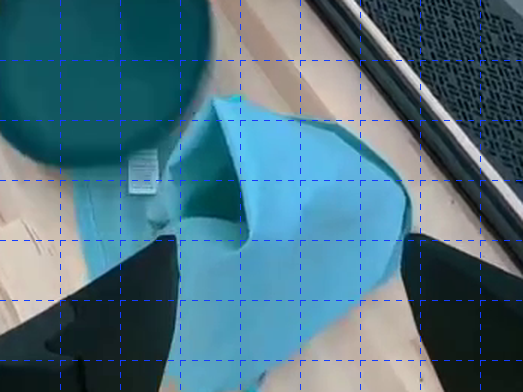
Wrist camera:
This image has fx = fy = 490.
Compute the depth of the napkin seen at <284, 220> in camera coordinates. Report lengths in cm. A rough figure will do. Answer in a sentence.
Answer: The camera is 24 cm from the napkin seen at <284, 220>.
